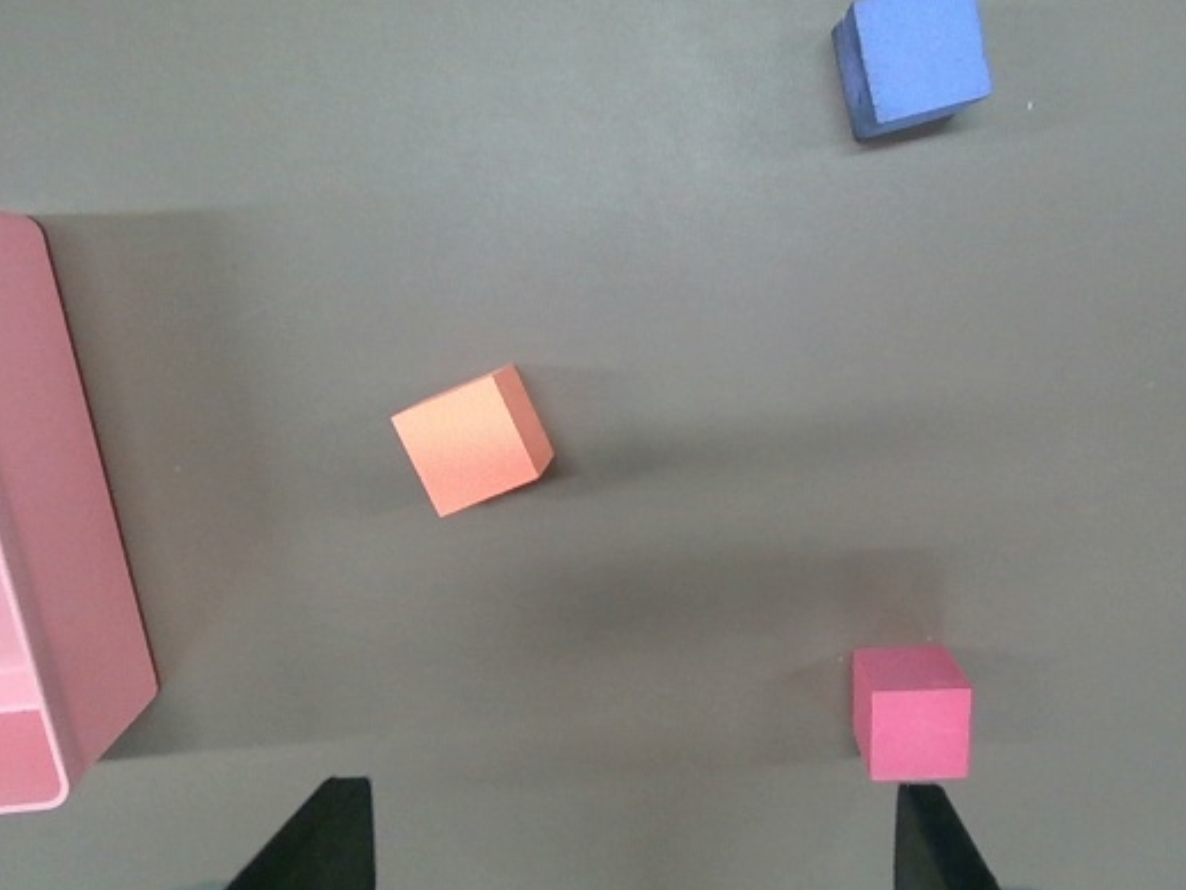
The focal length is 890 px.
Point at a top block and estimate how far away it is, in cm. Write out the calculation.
Pixel: (907, 44)
Edges: (842, 75), (981, 37)
Size in pixels = sqrt((981 - 842)^2 + (75 - 37)^2) = 144 px
True size: about 7.1 cm
Distance = focal length * true size / size in pixels = 890 * 7.1 / 144 = 43.9 cm
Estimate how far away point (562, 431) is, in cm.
53.2
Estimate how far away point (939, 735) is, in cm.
51.1
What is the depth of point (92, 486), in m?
0.523
